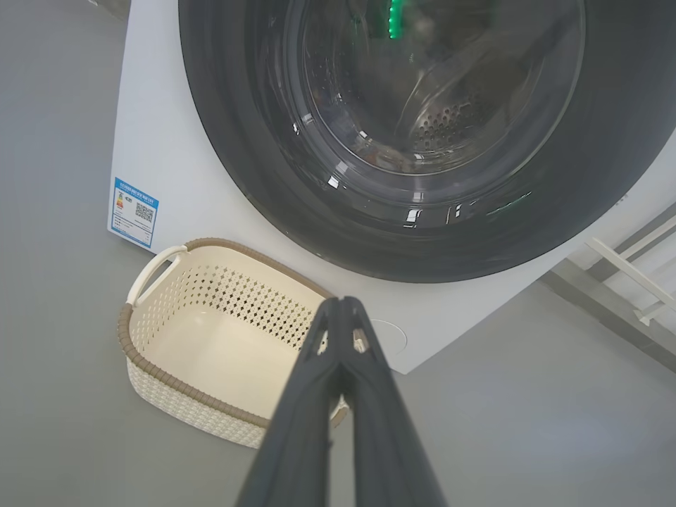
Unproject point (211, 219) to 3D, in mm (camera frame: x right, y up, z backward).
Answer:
(-179, 48, -495)

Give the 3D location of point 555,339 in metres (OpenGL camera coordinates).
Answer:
(0.694, -0.276, -1.074)

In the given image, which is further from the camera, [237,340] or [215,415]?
[237,340]

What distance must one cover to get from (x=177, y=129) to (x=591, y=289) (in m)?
1.46

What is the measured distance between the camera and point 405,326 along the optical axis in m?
0.56

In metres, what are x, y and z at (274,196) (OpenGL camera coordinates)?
(-0.075, 0.067, -0.408)

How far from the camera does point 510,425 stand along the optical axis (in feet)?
2.35

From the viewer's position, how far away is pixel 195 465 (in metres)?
0.42

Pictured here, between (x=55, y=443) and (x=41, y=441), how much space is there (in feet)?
0.04

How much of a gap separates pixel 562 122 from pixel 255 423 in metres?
0.43

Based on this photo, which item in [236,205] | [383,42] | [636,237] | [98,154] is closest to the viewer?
[383,42]

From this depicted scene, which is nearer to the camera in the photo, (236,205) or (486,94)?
(486,94)

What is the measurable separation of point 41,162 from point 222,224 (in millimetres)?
366

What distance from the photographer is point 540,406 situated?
0.81 m

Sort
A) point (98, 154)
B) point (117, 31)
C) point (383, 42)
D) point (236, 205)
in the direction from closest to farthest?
point (383, 42) → point (236, 205) → point (98, 154) → point (117, 31)

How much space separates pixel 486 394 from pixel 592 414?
1.352 feet

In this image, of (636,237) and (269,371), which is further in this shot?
(636,237)

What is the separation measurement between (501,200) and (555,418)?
2.363ft

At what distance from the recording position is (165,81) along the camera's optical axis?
1.272 feet

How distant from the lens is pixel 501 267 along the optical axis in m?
0.41

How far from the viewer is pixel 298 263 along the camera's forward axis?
517 mm

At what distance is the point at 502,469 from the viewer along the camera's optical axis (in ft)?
2.06

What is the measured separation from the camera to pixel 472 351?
2.712ft
